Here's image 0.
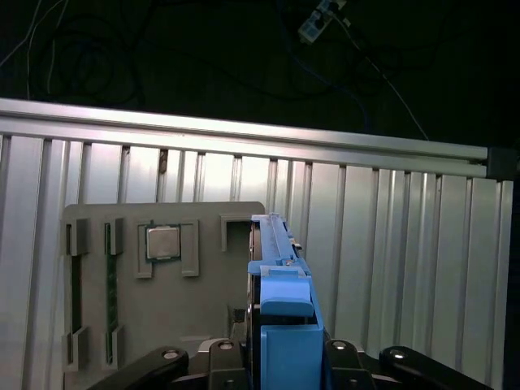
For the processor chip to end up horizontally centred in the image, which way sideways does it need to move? Right.
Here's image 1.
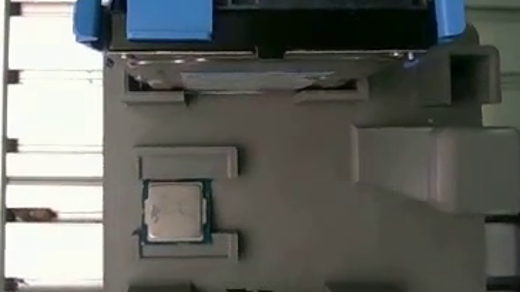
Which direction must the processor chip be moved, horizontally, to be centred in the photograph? Right.
